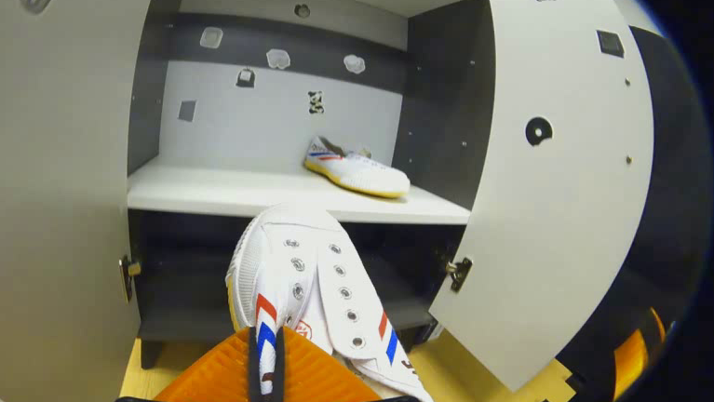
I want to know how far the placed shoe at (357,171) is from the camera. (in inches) Roughly 16.4in
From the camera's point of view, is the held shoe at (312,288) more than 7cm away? Yes
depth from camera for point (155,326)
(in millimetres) Roughly 275mm
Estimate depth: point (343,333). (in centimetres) Roughly 13.8cm
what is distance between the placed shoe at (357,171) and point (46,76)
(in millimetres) Roughly 376mm
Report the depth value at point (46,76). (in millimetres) Roughly 68mm
